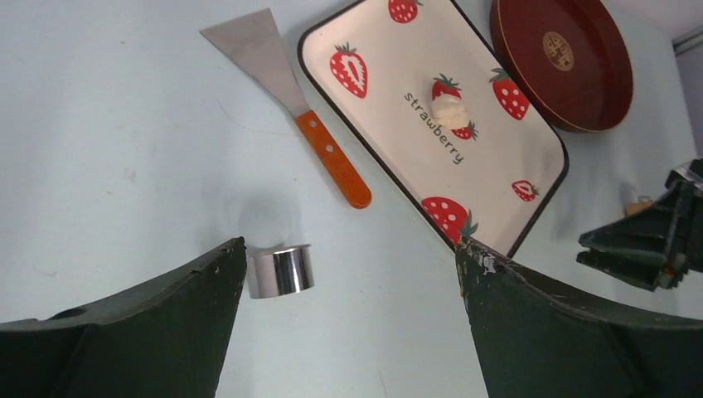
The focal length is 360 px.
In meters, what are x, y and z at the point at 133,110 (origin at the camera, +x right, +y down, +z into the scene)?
(-0.198, -0.080, 0.318)

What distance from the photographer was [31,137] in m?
0.284

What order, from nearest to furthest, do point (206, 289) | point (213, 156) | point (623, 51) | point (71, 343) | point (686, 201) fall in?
point (71, 343)
point (206, 289)
point (213, 156)
point (686, 201)
point (623, 51)

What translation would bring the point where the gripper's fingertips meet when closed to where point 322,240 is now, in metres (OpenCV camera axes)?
(-0.031, 0.022, 0.212)

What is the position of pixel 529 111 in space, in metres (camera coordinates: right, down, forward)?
(0.261, -0.131, 0.527)

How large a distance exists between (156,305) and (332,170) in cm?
29.6

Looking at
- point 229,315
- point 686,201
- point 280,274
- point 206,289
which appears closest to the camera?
point 206,289

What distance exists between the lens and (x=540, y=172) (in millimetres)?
508

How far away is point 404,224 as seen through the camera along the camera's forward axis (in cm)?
40.0

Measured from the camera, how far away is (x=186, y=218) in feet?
1.037

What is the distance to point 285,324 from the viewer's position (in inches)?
12.98

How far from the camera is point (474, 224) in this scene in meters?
0.440

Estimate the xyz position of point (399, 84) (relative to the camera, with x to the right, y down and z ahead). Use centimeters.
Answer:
(5.6, -14.4, 44.5)

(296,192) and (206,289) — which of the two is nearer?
(206,289)

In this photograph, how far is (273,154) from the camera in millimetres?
361

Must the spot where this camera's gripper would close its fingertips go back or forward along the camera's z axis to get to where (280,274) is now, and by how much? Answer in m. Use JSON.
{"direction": "forward", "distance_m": 0.139}

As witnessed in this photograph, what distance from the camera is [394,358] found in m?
0.361

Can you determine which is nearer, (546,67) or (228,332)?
(228,332)

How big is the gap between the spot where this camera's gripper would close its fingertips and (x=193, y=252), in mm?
216

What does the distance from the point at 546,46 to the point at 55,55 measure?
656mm

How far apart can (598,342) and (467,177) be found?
0.406m

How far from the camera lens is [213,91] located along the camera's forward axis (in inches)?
13.81

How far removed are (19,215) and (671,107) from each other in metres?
1.020

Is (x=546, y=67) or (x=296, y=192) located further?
(x=546, y=67)

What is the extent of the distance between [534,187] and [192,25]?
0.466 metres

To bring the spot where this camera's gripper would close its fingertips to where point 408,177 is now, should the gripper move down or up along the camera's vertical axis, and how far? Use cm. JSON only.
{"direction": "up", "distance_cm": 4.5}

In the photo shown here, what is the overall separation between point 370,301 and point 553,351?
11.77 inches
